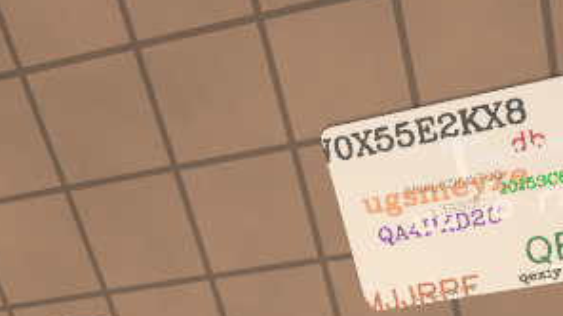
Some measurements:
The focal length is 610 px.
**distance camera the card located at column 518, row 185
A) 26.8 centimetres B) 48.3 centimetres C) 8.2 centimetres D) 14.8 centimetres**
D

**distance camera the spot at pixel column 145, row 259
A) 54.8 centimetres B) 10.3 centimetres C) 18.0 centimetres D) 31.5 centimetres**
C

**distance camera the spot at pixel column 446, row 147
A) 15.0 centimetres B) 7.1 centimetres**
A

